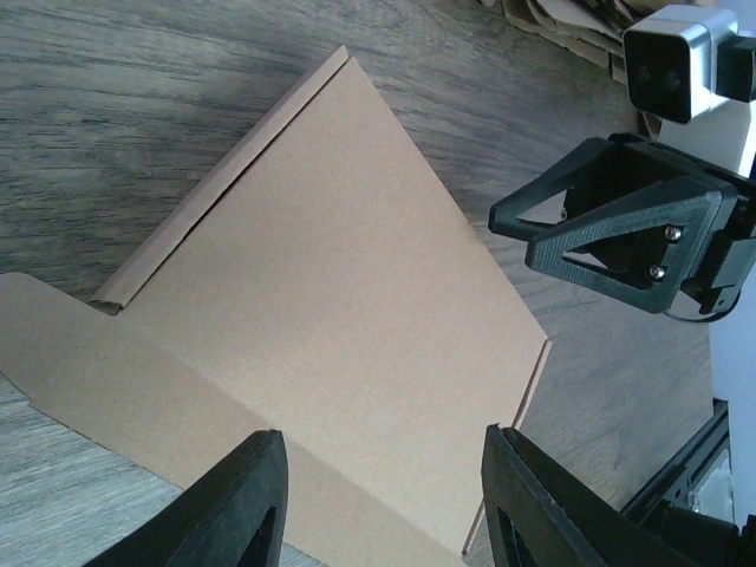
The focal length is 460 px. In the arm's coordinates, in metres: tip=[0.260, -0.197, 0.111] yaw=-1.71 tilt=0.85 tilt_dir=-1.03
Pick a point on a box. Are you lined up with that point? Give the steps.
Box: pixel (315, 298)
Where the gripper would land if lowered vertically: (240, 406)
Offset right in the image ≈ 0.027 m
Offset up in the image ≈ 0.035 m
Image right, in the arm's axes = (cos(yaw), sin(yaw)) = (cos(-1.71), sin(-1.71)) = (-0.139, -0.990)
Image up, in the arm's axes = (-sin(yaw), cos(yaw)) = (0.990, -0.139)
Move = offset right * image right + offset up * image up = 0.027 * (-0.139, -0.990) + 0.035 * (0.990, -0.139) = (0.031, -0.032) m
Target = tip + move = (0.260, -0.197) + (0.031, -0.032) = (0.291, -0.229) m
Length of the move = sqrt(0.031^2 + (-0.032)^2) = 0.045 m
Lined up (within 0.02 m)? 0.045 >= 0.02, so no
